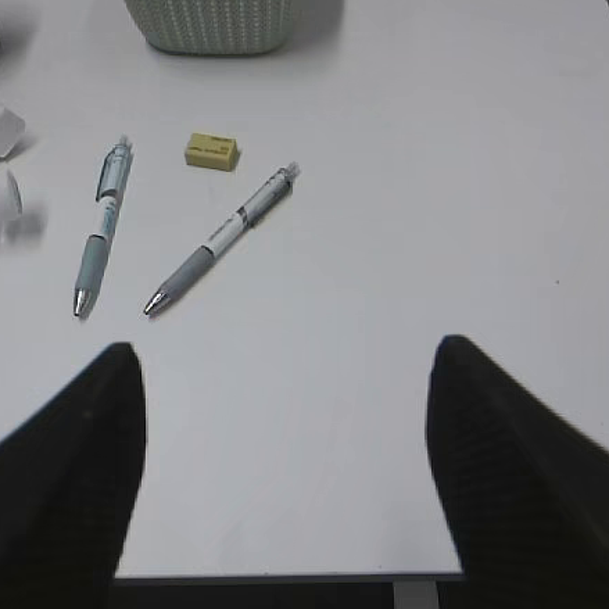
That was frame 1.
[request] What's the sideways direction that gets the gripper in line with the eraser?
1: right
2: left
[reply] 2: left
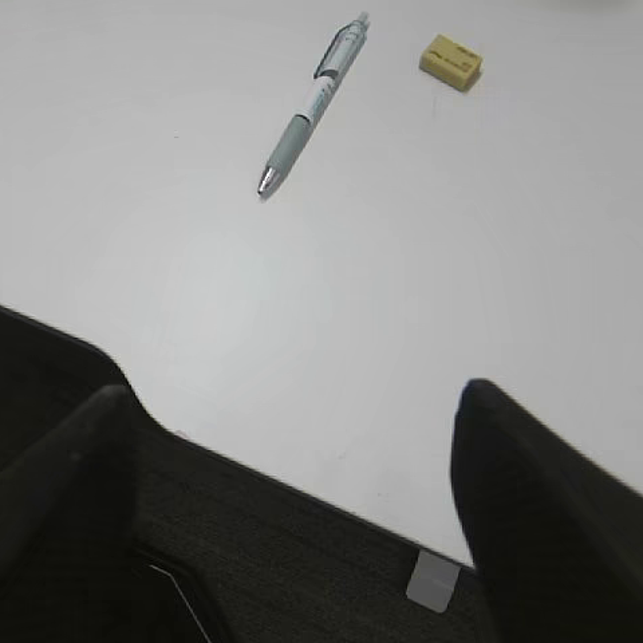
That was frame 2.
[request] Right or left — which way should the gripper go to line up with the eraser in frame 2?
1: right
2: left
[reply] 1: right
